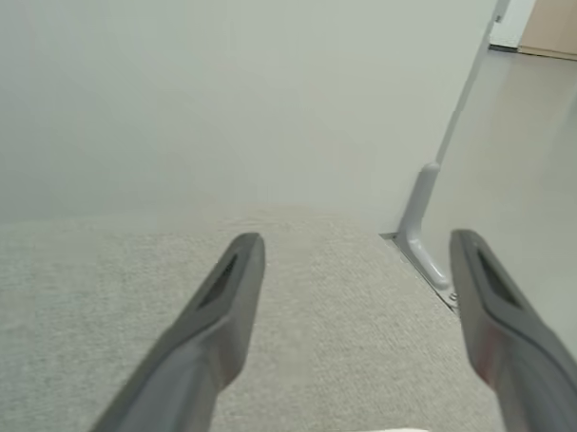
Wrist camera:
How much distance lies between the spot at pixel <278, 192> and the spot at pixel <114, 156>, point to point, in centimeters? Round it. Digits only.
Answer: 25
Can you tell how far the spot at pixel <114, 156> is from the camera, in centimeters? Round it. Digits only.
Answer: 62
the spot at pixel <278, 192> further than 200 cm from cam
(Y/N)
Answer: N
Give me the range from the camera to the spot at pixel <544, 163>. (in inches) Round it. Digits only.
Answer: 69
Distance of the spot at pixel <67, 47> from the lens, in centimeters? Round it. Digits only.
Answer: 53
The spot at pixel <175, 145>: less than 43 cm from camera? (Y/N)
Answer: N
